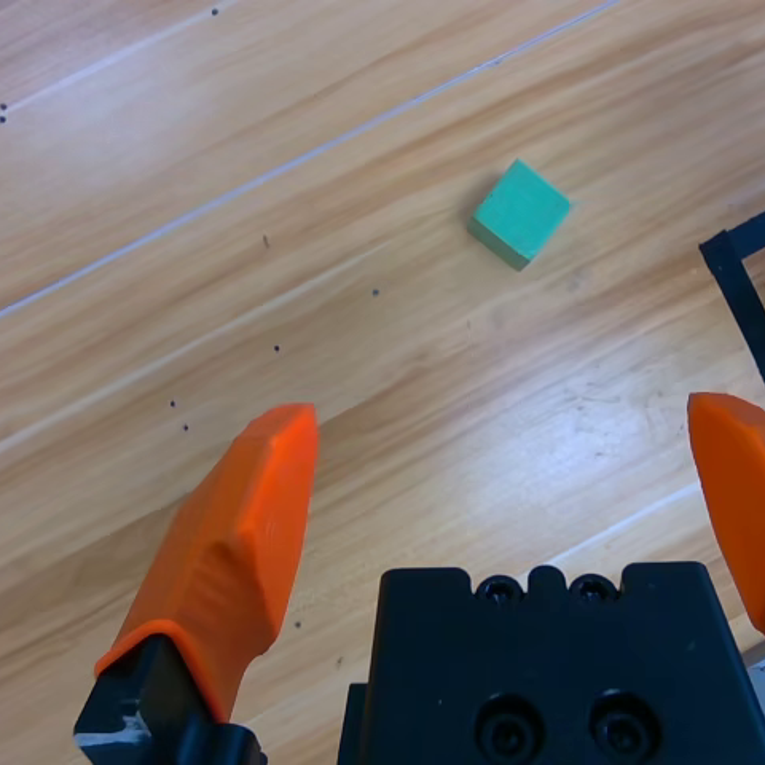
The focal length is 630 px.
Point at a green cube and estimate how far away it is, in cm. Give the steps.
Location: (518, 212)
Endpoints: (491, 249), (546, 182)
Size in pixels = √((546 - 491)² + (249 - 182)²) = 87 px
Physical size ≈ 4.7 cm
Depth = focal length · physical size / size in pixels = 630 · 4.7 / 87 = 34.0 cm
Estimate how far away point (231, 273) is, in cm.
36.8
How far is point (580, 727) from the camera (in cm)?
6.1
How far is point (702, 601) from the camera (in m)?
0.07
